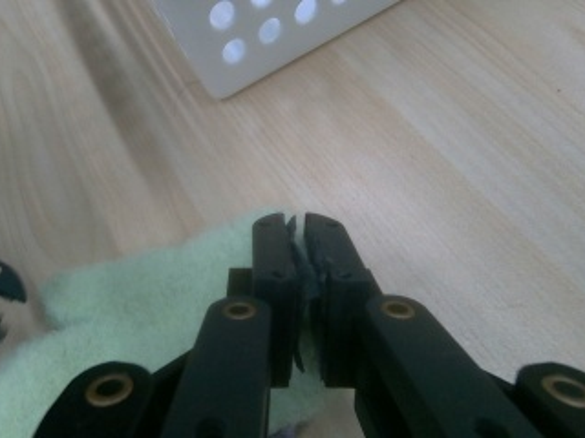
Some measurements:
greater camera distance (the spot at pixel x=560, y=159, the spot at pixel x=178, y=261) = spot at pixel x=560, y=159
d(the spot at pixel x=39, y=311, the spot at pixel x=501, y=90) (m) = 0.18
the spot at pixel x=138, y=22 z distance from camera (m) = 0.19
